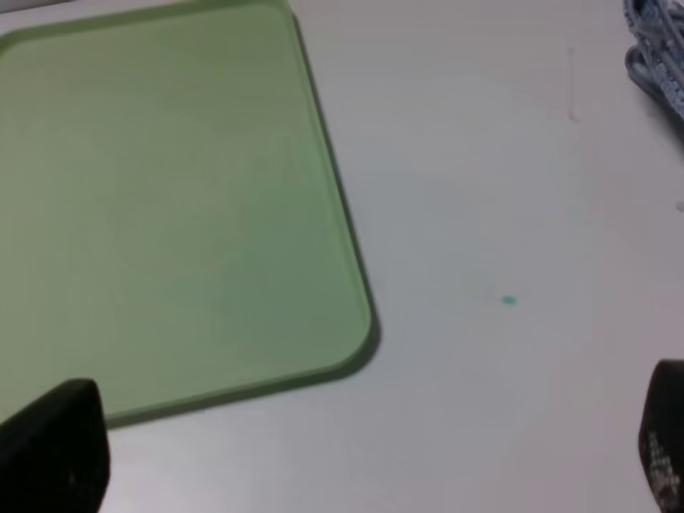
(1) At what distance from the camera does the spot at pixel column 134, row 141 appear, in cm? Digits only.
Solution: 50.4
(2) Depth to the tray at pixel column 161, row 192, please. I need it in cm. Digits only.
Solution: 47.4
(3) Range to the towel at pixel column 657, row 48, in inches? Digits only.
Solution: 17.1
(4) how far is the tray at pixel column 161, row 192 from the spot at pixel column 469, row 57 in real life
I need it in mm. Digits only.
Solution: 275
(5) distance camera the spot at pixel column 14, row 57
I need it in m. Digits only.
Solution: 0.563
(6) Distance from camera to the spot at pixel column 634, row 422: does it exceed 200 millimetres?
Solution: No
